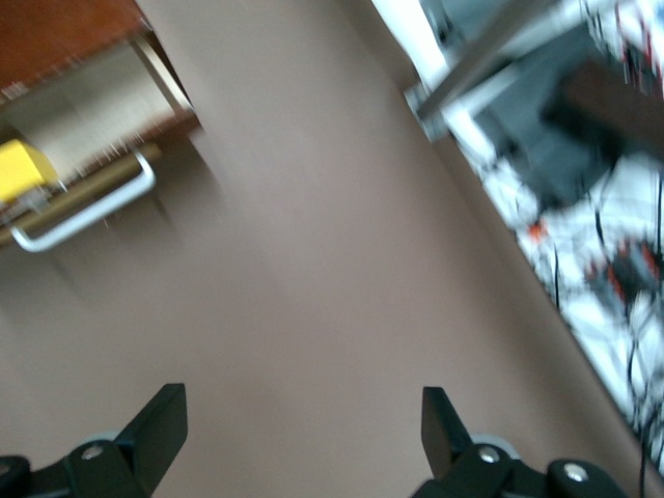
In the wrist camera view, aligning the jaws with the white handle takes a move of 8.4 in to the left and 3.9 in up.
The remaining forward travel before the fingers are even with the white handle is 12.5 in.
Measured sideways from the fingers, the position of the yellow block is 12.5 in to the left.
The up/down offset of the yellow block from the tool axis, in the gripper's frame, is 4.6 in up.
